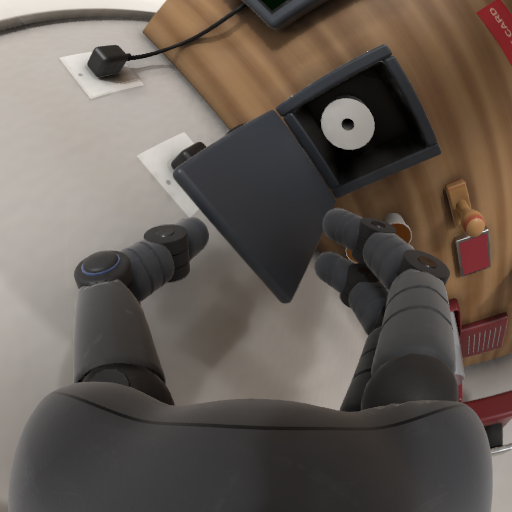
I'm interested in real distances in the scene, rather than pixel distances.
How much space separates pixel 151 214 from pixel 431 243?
373mm

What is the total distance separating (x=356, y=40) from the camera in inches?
6.97

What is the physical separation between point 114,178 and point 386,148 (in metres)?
0.267

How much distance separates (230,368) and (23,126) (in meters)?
0.273

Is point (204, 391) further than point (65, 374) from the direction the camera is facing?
Yes

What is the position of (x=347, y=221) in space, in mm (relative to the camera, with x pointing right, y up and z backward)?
(52, 19, -130)

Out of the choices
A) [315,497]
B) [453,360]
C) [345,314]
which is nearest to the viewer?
[315,497]

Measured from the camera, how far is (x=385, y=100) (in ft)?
0.651

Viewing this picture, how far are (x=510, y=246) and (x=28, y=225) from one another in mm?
573

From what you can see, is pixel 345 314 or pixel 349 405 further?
pixel 345 314

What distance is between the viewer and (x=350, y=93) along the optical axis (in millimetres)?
209

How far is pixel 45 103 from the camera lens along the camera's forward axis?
12.2cm

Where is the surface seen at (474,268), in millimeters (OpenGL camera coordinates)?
(352, -20, -280)

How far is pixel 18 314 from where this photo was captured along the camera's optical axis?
9.2 centimetres

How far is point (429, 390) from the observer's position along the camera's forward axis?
0.035 metres

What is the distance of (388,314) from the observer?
0.069m

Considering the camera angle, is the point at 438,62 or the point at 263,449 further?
the point at 438,62

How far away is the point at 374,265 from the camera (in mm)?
107

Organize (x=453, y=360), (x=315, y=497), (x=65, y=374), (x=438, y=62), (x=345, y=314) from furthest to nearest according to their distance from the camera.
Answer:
(x=345, y=314)
(x=438, y=62)
(x=65, y=374)
(x=453, y=360)
(x=315, y=497)

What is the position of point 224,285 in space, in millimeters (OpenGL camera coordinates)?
(-30, -28, -226)

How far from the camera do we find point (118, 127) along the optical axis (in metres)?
0.179

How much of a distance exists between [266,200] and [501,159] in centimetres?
32.4

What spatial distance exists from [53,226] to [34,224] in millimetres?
15
